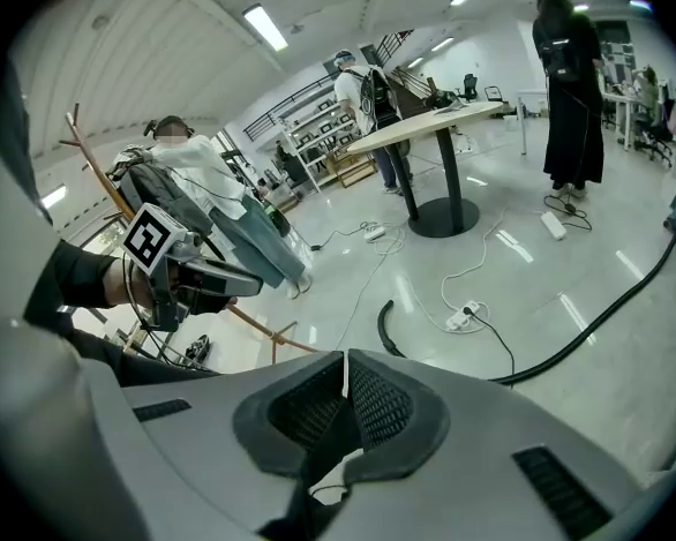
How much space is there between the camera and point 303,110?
2.909 m

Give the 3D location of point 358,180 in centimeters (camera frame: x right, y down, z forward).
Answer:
(35.8, -163.9, 294.4)

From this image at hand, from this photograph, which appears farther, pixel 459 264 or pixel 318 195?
pixel 318 195

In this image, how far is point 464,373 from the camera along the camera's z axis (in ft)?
1.856

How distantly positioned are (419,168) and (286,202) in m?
3.201

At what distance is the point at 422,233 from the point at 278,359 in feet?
4.548

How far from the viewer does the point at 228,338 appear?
158.9 cm

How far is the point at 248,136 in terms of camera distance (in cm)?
587.2

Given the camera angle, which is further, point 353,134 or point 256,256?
point 353,134

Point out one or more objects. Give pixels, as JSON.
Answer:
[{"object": "hose", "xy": [593, 324]}]

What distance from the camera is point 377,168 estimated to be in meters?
2.886

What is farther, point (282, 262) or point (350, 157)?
point (350, 157)

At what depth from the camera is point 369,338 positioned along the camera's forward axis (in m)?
0.908

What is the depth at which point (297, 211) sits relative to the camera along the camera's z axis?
3.520 m

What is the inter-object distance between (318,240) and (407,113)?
18.593 ft

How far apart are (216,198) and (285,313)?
986 mm

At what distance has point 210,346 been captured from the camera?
1658 mm

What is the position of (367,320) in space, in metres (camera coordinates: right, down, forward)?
(0.170, 0.292, 0.996)
